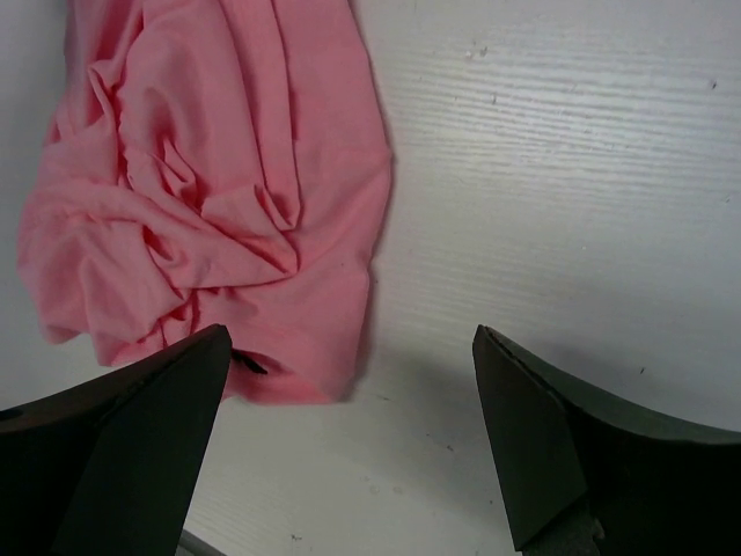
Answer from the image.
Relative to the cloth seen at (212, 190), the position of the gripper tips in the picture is lower.
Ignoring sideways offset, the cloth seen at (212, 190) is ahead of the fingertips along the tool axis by 11 centimetres.
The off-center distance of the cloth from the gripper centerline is 8 centimetres left.
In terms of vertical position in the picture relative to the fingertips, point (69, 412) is further down.
